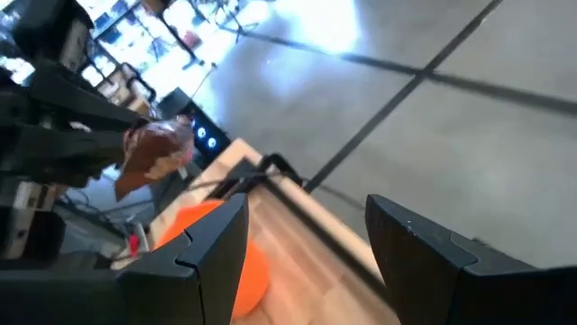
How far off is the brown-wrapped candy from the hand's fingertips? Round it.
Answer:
10 centimetres
